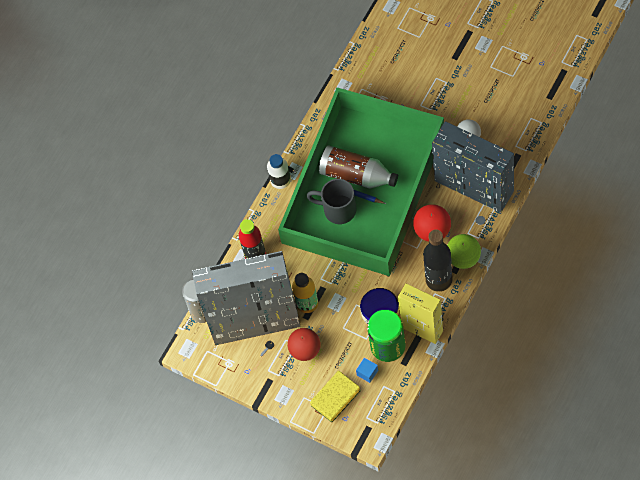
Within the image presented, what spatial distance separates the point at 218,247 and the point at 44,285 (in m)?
0.494

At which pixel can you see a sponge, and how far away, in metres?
[335, 396], 4.186 metres

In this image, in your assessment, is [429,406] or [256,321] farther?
[429,406]

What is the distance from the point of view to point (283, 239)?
435.0 centimetres

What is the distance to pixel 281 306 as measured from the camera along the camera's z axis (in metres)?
4.165

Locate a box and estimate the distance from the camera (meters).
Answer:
(420,313), 4.122 meters

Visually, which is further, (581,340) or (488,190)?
(581,340)

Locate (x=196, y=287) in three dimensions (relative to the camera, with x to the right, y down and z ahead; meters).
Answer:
(-0.257, 0.099, 4.028)

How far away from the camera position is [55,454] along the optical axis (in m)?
5.156

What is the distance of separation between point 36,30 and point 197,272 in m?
1.902

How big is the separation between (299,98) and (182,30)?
42.3 centimetres

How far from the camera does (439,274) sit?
420.8 cm

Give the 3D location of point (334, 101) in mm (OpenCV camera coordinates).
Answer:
(33, -317, 4432)

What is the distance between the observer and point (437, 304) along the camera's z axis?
408.8cm

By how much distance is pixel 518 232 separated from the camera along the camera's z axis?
17.420 feet

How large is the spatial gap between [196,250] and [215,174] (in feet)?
0.784

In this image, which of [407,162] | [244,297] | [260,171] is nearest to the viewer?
[244,297]

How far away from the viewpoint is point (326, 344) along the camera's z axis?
4.264 meters

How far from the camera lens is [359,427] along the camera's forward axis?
4.177 meters
